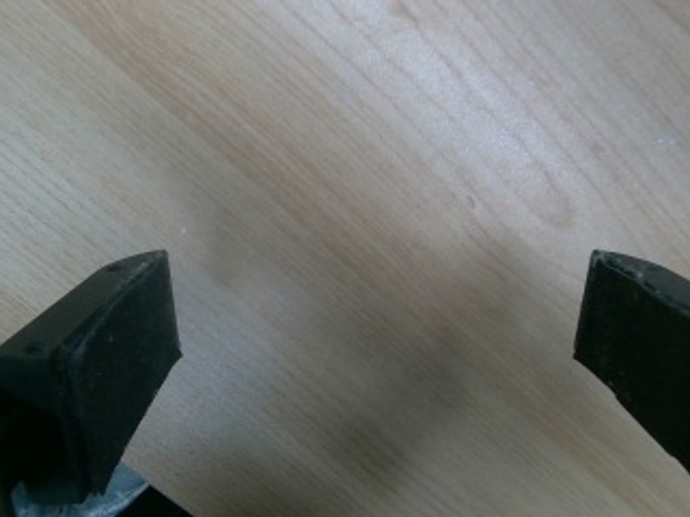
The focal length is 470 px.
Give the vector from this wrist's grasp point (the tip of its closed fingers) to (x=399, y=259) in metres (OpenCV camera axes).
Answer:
(0.003, -0.006, 0.003)

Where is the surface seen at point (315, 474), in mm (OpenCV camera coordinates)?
(-8, 58, 125)

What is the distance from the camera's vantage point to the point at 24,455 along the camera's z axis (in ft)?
0.20

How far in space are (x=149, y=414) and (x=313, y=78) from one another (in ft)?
0.31

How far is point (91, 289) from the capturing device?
0.07 m

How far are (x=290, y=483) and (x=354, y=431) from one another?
2.3 centimetres

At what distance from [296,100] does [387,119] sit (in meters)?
0.02

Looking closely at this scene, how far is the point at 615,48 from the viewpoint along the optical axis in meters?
0.11

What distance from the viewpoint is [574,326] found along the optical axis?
0.387 feet

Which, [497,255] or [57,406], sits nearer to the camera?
[57,406]

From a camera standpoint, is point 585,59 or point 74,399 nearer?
point 74,399

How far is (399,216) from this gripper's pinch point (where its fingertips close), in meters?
0.02

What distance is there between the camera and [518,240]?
0.11 meters

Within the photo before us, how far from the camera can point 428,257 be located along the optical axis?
115mm

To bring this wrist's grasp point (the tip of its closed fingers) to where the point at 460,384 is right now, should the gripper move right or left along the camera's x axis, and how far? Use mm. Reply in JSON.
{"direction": "right", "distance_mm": 20}

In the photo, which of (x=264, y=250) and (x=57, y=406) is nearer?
(x=57, y=406)

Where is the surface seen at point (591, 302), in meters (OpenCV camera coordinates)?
(0.046, 0.008, 0.087)

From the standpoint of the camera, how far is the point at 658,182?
0.365 ft

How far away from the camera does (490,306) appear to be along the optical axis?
4.60 inches

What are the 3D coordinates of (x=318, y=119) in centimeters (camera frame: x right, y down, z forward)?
(-0.6, -3.2, 10.9)

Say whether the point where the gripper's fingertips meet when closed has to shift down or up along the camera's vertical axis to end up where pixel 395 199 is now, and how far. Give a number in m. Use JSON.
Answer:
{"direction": "up", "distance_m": 0.021}

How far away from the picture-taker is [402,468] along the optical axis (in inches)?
4.90

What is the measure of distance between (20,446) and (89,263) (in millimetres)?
63

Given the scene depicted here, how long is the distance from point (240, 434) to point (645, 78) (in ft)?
0.43

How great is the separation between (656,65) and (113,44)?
0.410 ft
